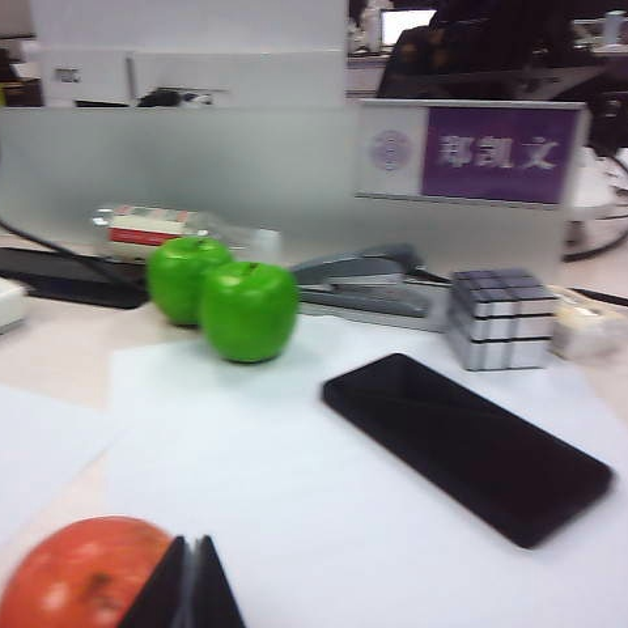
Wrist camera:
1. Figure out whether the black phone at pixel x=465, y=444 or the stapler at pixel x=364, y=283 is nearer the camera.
the black phone
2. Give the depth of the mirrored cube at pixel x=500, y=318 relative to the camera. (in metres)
approximately 0.425 metres
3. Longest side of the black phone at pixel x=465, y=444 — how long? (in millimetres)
approximately 167 millimetres
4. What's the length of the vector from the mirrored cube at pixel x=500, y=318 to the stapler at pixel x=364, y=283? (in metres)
approximately 0.136 metres
